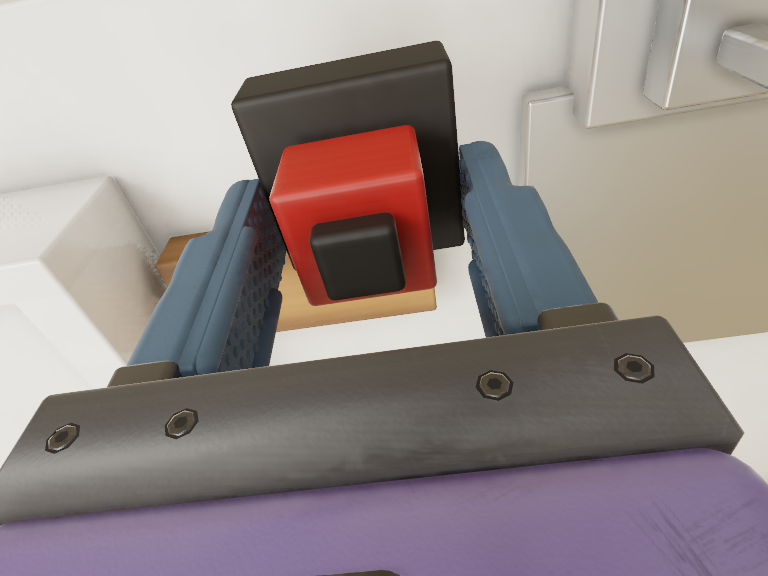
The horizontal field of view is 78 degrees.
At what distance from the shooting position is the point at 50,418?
0.070 m

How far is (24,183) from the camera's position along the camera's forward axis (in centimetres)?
23.6

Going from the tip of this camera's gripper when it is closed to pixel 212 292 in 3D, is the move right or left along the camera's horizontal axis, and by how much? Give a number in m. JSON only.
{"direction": "left", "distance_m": 0.032}

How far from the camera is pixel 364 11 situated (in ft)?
0.626

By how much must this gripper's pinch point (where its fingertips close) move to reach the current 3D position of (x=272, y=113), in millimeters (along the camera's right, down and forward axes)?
(-24, -19, -24)

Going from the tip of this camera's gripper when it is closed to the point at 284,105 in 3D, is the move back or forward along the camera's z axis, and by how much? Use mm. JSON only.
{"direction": "back", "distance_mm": 25}

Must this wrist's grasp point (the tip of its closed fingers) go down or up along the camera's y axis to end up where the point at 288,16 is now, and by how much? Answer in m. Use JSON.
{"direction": "up", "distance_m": 0.082}

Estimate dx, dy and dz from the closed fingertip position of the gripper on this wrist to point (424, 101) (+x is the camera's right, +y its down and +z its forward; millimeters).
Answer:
(16, -22, -25)

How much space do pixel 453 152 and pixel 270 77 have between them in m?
0.057

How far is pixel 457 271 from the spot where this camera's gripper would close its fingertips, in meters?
0.141

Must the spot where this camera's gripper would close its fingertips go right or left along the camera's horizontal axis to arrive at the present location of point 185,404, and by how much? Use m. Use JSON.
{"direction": "left", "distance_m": 0.023}

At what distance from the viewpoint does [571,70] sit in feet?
0.664

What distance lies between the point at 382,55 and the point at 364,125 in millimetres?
21

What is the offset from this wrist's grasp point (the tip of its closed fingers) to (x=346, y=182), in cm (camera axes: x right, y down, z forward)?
(-0.3, 0.4, -4.5)

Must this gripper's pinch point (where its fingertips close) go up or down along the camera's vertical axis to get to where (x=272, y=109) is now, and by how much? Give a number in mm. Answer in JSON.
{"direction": "up", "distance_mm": 20}

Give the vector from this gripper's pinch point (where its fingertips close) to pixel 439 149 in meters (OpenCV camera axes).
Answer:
(0.022, -0.012, -0.015)

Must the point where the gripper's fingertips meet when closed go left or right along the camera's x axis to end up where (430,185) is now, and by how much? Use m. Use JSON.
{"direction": "right", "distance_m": 0.020}

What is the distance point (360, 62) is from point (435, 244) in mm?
60

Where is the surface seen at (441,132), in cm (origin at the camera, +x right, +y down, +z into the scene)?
(1.6, -4.4, 13.2)

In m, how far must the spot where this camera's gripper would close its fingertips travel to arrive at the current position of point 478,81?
0.099
